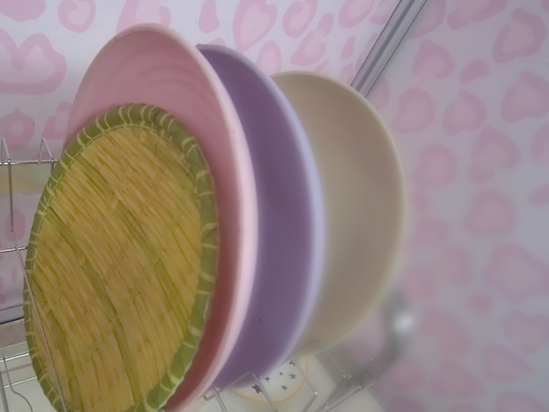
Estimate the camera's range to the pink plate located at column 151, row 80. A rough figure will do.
Approx. 186 millimetres

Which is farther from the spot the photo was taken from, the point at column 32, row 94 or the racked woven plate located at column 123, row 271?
The point at column 32, row 94

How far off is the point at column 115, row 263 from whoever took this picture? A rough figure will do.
Approx. 199 millimetres

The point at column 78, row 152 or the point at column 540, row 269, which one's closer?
The point at column 78, row 152

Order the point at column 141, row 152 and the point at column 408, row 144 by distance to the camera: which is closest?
The point at column 141, row 152

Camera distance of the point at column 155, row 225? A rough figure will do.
Approx. 184 millimetres

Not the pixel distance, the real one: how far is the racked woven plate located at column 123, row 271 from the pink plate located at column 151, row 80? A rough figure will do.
Approx. 95 millimetres

